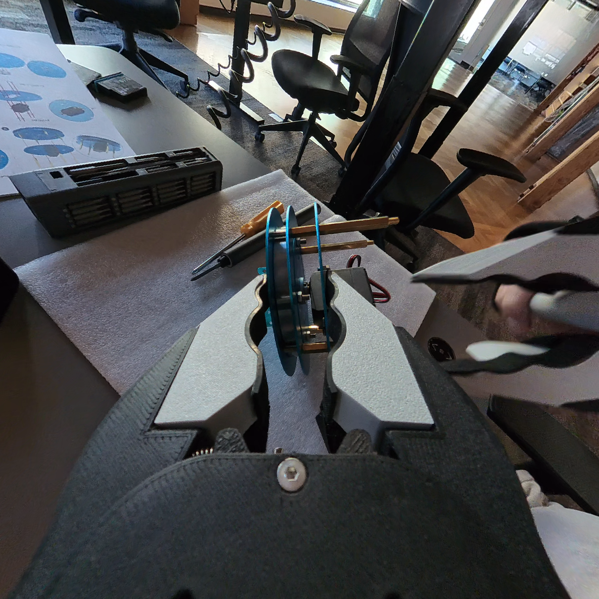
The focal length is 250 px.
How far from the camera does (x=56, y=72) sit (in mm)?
317

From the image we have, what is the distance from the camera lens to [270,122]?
6.400ft

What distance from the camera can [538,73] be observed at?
4.65 metres

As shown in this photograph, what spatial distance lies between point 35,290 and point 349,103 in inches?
67.29

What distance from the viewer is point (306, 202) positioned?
34.9 centimetres

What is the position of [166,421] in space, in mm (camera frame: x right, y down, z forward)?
(-34, 31, 64)

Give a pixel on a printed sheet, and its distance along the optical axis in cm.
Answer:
(48,107), 28.6 cm

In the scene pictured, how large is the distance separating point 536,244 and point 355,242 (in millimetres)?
87

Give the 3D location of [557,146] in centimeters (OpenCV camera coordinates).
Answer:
(487.8, -289.4, 474.3)

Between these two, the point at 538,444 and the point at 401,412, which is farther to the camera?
the point at 538,444

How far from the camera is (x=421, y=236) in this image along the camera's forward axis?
177.7 cm

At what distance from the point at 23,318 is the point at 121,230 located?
0.332ft

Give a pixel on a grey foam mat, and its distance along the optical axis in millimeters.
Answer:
[129, 291], 206 millimeters

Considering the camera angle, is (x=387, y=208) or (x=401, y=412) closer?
(x=401, y=412)

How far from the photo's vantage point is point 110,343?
0.18m

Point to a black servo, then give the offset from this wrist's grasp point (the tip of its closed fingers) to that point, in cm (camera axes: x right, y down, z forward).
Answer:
[319, 288], offset (1.1, 0.8, -1.4)

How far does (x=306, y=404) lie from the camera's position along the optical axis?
0.20 meters

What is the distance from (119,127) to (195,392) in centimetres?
39.9

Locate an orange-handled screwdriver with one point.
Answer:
(262, 217)

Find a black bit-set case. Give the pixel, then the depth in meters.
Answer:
(123, 194), 0.227 meters

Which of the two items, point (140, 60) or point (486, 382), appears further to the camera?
point (140, 60)

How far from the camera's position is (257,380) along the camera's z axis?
0.07m
